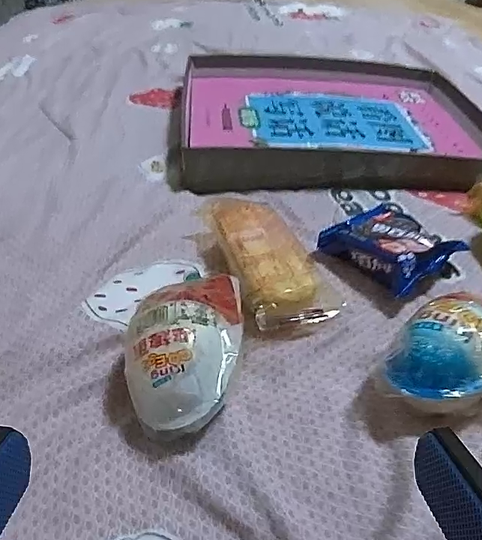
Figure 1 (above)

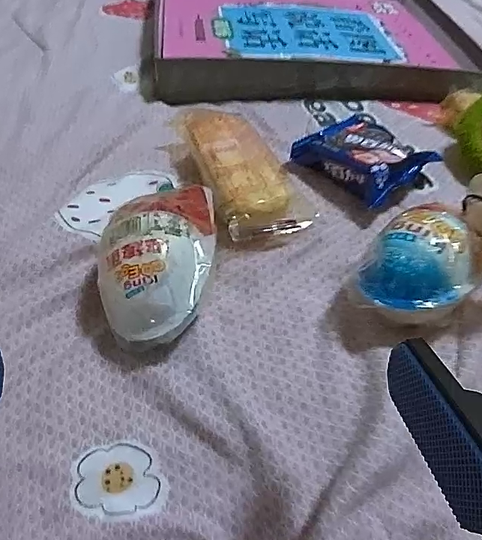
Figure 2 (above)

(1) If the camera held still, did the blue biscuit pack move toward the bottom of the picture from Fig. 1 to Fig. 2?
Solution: no
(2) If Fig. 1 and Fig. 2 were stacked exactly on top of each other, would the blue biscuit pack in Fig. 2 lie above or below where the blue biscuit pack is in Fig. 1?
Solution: above
